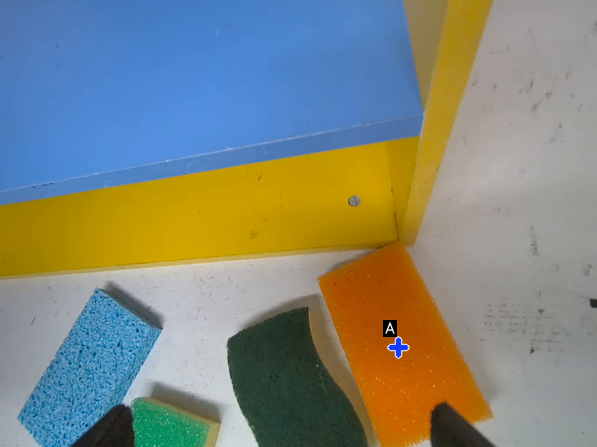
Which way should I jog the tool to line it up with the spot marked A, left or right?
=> right
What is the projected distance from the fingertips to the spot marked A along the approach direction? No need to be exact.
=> 9 cm
